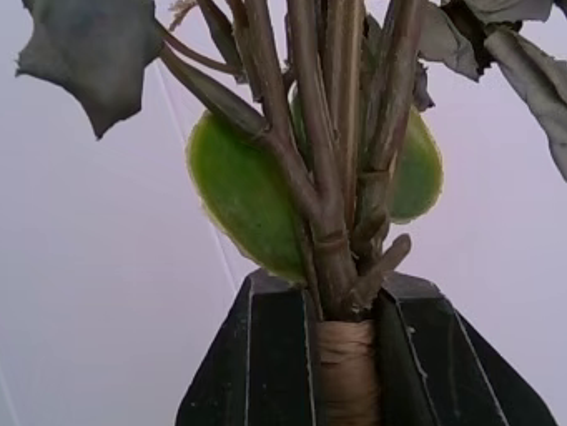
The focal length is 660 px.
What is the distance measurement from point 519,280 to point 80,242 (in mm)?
451

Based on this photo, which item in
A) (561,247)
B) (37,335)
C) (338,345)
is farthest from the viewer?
(37,335)

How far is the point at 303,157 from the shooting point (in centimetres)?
9.5

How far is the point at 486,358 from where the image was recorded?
0.074 metres

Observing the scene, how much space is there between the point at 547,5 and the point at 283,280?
62mm

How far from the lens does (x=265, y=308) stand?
0.276 feet

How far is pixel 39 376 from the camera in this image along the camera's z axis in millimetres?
765

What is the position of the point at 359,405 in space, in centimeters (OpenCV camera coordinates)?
(1.0, 2.5, 8.4)

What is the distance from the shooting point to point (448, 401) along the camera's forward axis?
2.68 inches

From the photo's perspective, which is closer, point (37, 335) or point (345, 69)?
point (345, 69)

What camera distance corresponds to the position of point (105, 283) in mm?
714

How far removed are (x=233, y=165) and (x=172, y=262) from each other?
0.593 metres

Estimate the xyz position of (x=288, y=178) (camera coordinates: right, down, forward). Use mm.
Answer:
(1, -5, 94)

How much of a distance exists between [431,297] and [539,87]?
45 millimetres

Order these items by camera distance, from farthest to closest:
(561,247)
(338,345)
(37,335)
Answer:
(37,335), (561,247), (338,345)

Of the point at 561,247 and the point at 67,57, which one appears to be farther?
the point at 561,247

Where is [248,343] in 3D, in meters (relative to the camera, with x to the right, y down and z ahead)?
(-0.004, 0.015, 0.076)

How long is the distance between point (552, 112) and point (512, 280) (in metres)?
0.498

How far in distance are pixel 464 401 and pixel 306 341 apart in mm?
19

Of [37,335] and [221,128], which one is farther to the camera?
[37,335]

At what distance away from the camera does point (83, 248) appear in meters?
0.716

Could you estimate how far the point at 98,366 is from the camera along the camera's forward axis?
73.7 cm

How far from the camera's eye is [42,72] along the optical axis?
0.097 metres
